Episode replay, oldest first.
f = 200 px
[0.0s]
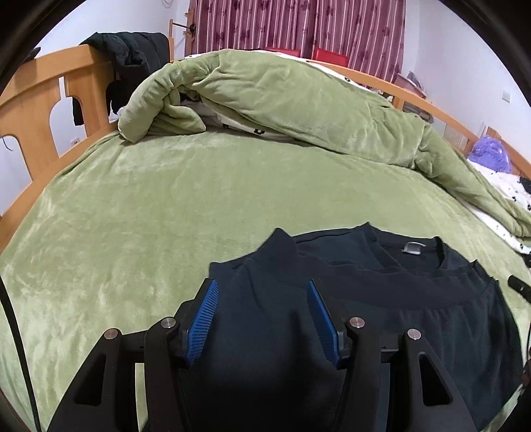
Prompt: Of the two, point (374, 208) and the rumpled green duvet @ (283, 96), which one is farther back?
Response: Between point (374, 208) and the rumpled green duvet @ (283, 96), the more distant from the lens is the rumpled green duvet @ (283, 96).

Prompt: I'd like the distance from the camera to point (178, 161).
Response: The estimated depth of point (178, 161) from the camera is 38.3cm.

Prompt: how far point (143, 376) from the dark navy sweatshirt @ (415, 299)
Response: The straight-line distance between point (143, 376) and the dark navy sweatshirt @ (415, 299) is 29.6cm.

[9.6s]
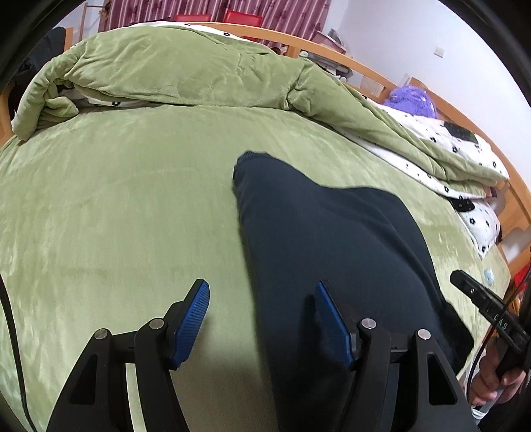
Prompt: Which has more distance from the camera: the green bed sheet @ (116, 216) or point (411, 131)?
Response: Comparing how far point (411, 131) and the green bed sheet @ (116, 216) are from the camera, the farther is point (411, 131).

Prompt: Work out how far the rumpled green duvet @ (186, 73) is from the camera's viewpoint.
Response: The photo places the rumpled green duvet @ (186, 73) at a depth of 38.3cm.

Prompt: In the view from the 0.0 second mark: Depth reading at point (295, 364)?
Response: The z-distance from the camera to point (295, 364) is 12.9cm.

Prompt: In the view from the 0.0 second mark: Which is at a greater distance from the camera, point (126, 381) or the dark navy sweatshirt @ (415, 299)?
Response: Ranking point (126, 381) and the dark navy sweatshirt @ (415, 299) by depth, the farther comes out as the dark navy sweatshirt @ (415, 299).

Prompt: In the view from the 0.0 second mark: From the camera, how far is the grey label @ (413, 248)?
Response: The depth of the grey label @ (413, 248) is 24.9cm.

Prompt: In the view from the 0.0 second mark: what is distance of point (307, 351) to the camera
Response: Measured from the camera, point (307, 351) is 13.6cm away.

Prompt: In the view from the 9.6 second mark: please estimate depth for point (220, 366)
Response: The camera is separated from point (220, 366) by 14.4cm.

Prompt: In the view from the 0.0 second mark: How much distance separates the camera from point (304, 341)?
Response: Point (304, 341) appears at a camera distance of 14.1cm.

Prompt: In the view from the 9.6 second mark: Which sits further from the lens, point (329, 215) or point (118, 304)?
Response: Comparing point (329, 215) and point (118, 304), the more distant object is point (329, 215).

